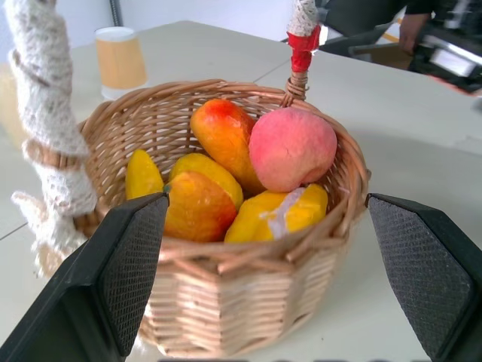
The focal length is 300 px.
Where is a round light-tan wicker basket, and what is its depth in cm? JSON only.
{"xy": [225, 301], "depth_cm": 13.7}
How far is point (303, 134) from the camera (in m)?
0.202
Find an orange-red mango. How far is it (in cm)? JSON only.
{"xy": [224, 136], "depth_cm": 24.7}
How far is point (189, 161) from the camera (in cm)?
25.7
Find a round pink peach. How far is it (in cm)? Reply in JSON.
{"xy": [293, 148], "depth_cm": 20.3}
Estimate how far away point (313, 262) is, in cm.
14.0
